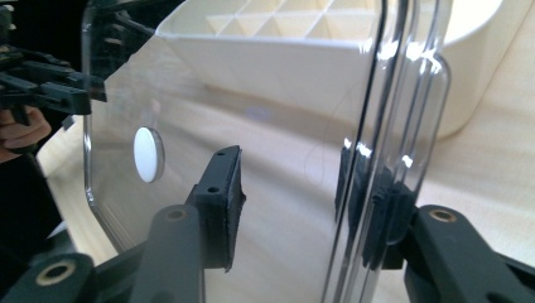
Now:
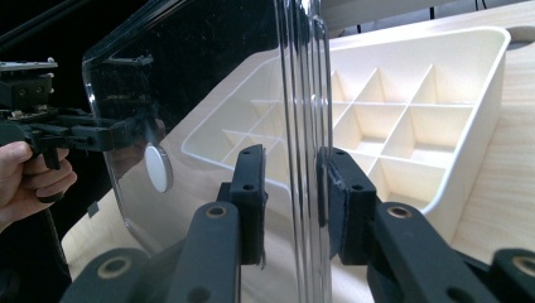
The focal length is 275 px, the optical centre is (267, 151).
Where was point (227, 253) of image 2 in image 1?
on the gripper
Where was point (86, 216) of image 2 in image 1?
[61, 130]
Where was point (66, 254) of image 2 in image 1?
[43, 168]
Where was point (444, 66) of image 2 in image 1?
out of view
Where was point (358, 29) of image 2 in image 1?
out of view
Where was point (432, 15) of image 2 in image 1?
out of view
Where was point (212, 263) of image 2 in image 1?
on the gripper
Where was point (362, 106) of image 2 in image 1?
out of view
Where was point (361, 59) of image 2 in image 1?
out of view
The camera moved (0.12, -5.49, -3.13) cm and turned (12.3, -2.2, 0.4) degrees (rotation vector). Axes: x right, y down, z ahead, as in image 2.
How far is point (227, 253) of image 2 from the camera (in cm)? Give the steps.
Same point in image 1: it moves with the camera, so can't triangulate
Depth: about 5.5 cm
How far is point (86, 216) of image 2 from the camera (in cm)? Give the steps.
Same point in image 1: (61, 130)
Lens distortion: small
With the camera's turn undone = (61, 130) rotated by (-12.3, 2.2, -0.4) degrees = (76, 190)
Disparity in y = 190 - 216 = -26 px
Pixels from centre = 190 - 151 = 39 px
Depth = (focal length * move down - pixels from centre * move ahead) / disparity = (275 * (-5.49) - 39 * (-3.13)) / (-26) = (-1509.75 - (-122.07)) / (-26) = -1387.68 / (-26) = 53.4 cm
